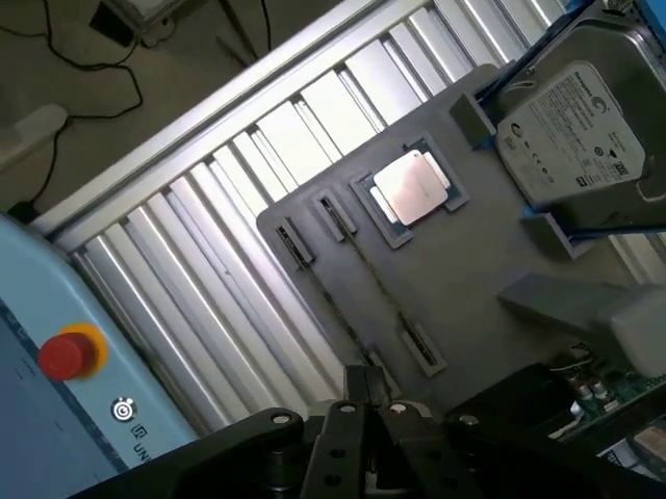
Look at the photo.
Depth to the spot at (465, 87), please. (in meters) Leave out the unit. 0.292
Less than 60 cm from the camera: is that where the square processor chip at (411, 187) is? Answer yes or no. yes
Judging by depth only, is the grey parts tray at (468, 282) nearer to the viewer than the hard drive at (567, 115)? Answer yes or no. no
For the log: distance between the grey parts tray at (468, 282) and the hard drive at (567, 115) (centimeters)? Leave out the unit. 13.1
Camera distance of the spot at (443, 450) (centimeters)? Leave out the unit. 8.5
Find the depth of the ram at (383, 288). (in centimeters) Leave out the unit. 29.6
